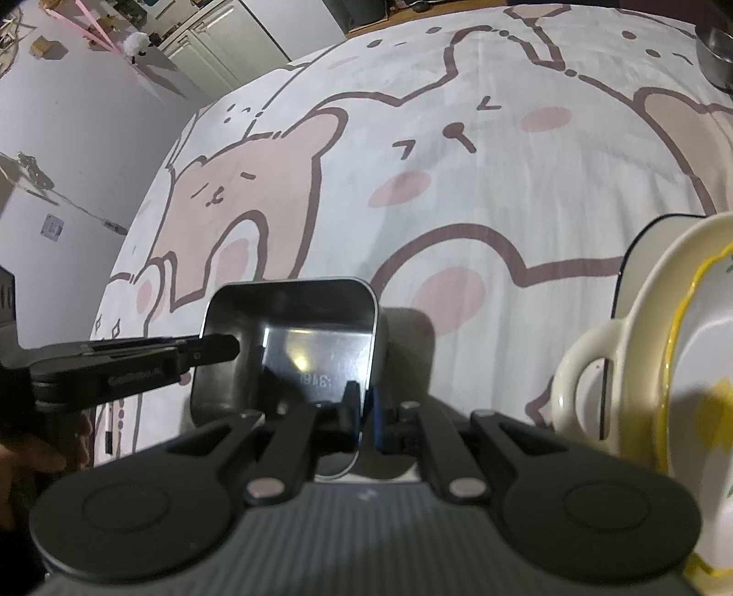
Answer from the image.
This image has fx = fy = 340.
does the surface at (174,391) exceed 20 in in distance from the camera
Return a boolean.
False

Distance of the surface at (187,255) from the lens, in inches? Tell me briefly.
14 in or so.

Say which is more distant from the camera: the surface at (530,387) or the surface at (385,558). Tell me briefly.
The surface at (530,387) is further.

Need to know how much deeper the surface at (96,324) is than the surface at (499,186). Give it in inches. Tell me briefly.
Close to 9 in.

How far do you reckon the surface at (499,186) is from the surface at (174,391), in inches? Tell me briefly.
Straight line: 13 in.

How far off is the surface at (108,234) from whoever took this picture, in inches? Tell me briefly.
The depth is 28 in.

